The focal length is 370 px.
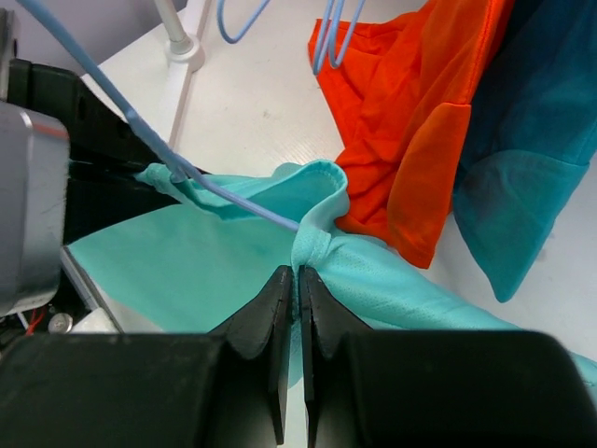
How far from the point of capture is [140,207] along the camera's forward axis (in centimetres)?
17.7

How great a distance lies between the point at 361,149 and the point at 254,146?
6.06 inches

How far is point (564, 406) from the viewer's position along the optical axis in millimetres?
29

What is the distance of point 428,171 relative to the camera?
27.1 centimetres

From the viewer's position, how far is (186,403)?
35 mm

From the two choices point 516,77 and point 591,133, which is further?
point 516,77

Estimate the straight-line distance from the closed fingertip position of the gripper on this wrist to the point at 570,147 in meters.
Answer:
0.21

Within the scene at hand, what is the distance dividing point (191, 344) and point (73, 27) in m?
0.70

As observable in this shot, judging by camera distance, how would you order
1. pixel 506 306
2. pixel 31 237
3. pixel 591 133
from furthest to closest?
pixel 506 306
pixel 591 133
pixel 31 237

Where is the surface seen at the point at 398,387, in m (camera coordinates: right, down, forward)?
(0.009, 0.015, 0.033)

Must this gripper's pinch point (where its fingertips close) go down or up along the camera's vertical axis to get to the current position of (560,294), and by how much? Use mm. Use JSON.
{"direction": "down", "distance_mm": 63}

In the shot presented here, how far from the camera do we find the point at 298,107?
545 mm

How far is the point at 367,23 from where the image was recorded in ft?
1.91

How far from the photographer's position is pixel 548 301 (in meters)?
0.42

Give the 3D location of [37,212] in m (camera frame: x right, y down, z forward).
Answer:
(-0.051, -0.002, 0.072)

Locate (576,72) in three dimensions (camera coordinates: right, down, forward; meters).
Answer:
(0.192, -0.103, 0.249)

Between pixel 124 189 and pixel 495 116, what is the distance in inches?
13.64

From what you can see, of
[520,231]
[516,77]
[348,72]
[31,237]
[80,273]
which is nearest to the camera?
[31,237]

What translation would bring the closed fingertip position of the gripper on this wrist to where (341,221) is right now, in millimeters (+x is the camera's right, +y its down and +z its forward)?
(59, -22, 314)

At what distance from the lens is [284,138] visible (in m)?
0.53

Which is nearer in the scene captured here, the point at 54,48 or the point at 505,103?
the point at 505,103

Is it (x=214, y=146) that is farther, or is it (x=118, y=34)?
(x=118, y=34)

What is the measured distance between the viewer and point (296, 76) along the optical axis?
0.56 m

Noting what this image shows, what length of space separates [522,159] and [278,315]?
0.27 meters

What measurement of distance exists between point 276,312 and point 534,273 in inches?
17.76

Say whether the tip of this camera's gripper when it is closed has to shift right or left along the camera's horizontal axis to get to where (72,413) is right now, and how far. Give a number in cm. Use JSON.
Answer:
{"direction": "left", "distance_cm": 1.8}

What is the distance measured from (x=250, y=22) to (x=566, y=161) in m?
0.53
